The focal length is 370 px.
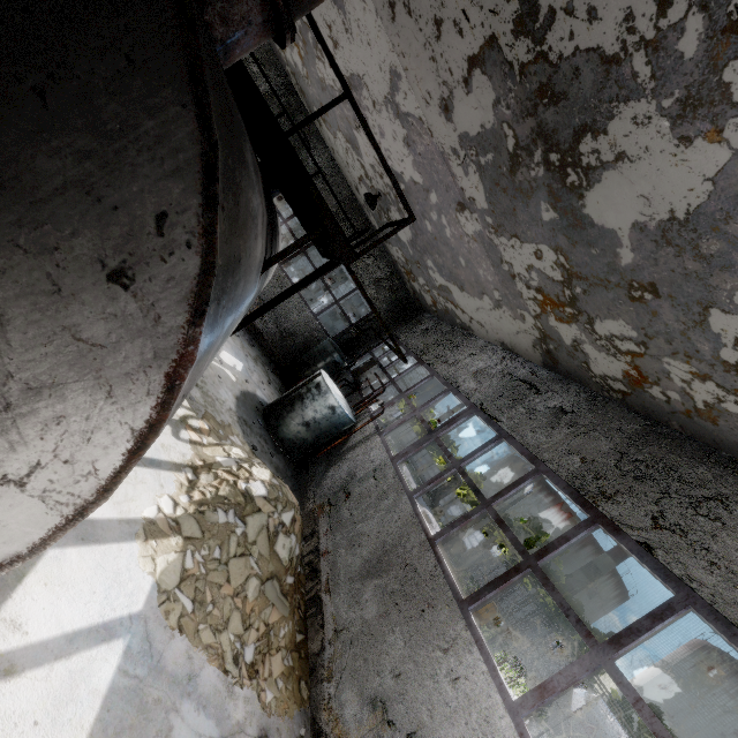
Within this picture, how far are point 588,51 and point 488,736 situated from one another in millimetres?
7189

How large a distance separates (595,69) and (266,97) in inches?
546

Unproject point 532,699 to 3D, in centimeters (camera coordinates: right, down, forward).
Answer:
(184, 372, 416)

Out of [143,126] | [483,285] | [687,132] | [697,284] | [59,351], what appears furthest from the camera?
[483,285]

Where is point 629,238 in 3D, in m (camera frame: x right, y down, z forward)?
(3.12, -1.57, 4.43)

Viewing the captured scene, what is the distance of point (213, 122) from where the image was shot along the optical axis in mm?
1194

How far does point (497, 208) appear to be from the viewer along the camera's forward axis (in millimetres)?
6555

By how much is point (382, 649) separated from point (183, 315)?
6.06 m

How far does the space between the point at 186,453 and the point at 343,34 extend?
9.12 m

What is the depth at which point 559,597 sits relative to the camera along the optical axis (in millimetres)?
4812

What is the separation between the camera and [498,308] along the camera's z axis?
29.9ft

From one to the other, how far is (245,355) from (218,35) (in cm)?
1158

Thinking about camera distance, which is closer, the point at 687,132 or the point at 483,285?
the point at 687,132

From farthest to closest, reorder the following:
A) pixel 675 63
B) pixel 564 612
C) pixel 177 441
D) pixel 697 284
pixel 177 441, pixel 564 612, pixel 697 284, pixel 675 63

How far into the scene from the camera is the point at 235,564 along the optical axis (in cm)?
538

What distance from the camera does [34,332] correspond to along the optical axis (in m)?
1.25

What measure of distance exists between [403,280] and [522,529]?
117ft

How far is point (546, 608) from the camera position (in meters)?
40.4

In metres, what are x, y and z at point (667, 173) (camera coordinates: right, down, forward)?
(2.90, -1.90, 3.59)

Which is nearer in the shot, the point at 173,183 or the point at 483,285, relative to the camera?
the point at 173,183

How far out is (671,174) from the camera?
11.7 ft

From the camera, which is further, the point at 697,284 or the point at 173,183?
the point at 697,284

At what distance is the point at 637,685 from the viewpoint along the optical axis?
257 ft
